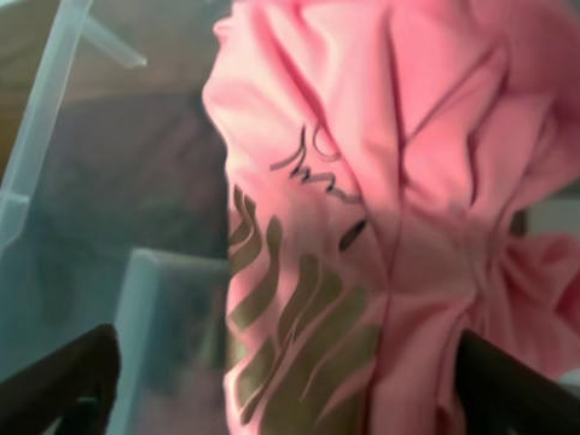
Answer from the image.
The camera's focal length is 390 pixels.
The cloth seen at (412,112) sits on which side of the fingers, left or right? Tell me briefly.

Right!

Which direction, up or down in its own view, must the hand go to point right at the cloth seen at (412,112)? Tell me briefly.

Up, in the camera frame.

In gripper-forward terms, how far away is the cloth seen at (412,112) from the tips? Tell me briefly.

Roughly 0.034 m ahead of the tips.

